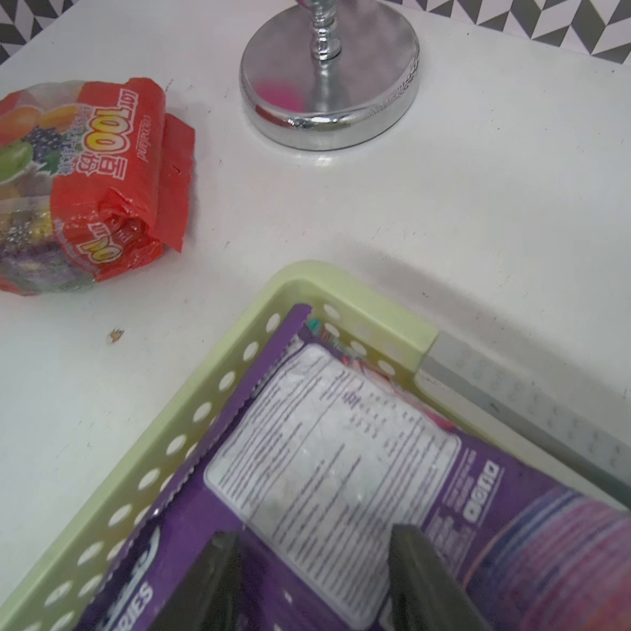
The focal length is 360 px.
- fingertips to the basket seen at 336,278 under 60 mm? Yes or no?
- no
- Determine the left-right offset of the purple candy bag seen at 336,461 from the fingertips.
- right by 1.5 cm
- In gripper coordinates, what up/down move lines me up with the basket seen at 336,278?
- up by 4.2 cm
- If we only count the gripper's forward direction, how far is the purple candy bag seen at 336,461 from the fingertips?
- 2.6 cm
